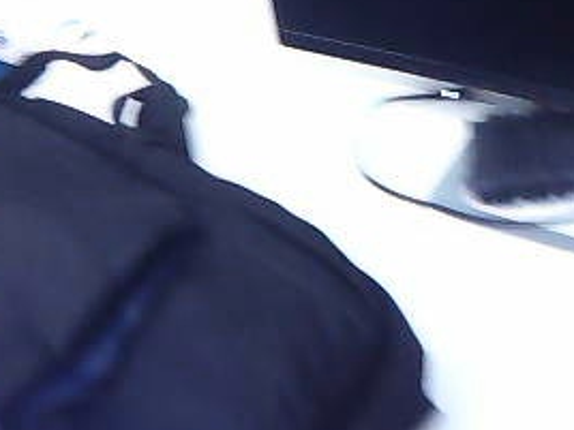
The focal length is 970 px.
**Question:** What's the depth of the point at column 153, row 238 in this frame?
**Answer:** 0.559 meters

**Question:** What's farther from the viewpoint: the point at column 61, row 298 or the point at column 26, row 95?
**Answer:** the point at column 26, row 95

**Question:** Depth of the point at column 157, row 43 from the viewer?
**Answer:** 0.865 meters

